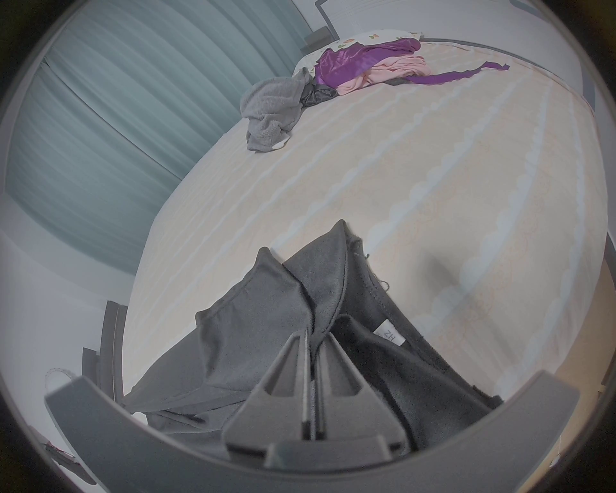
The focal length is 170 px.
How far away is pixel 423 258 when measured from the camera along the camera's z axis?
111 mm

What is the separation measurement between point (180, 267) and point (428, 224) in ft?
1.449

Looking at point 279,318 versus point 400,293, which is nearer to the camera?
point 400,293

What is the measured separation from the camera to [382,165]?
16.6cm

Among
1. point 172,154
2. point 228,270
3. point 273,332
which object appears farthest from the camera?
point 172,154

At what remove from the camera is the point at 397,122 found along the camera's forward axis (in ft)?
0.599

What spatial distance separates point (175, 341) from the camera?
0.737 ft

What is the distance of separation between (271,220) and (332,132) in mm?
183

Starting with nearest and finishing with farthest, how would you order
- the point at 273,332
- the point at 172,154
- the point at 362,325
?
the point at 362,325, the point at 273,332, the point at 172,154

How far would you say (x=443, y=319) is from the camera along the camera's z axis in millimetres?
86

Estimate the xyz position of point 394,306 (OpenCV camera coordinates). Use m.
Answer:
(0.062, 0.043, 0.107)

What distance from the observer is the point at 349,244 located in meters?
0.138

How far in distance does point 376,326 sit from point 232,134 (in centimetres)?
94.2

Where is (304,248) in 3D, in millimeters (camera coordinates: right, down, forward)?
(-3, 2, 156)

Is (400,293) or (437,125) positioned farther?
(437,125)

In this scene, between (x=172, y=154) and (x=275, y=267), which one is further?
(x=172, y=154)

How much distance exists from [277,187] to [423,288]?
22.6cm

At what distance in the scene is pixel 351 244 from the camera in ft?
0.455

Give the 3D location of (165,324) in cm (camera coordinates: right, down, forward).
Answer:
(-30.3, 16.6, 26.6)

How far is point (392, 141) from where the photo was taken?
172 mm

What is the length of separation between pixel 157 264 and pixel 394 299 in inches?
26.64

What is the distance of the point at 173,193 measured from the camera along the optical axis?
97.0 centimetres

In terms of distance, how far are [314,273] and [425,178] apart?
14.0 cm
